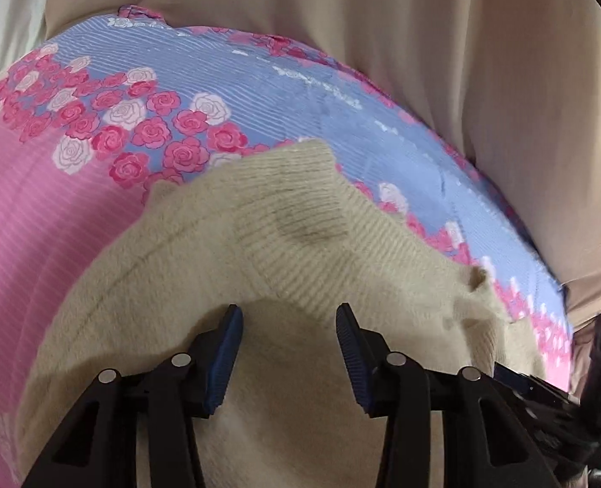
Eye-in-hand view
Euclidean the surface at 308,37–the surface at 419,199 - 29.9 cm.
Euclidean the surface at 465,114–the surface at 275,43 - 33.0 cm.
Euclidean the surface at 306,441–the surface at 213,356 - 7.0 cm.
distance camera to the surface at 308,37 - 31.3 cm.
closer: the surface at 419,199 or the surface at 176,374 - The surface at 176,374.
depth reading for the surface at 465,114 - 33.0 cm.
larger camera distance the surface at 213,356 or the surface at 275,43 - The surface at 275,43.
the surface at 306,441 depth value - 10.0 cm.
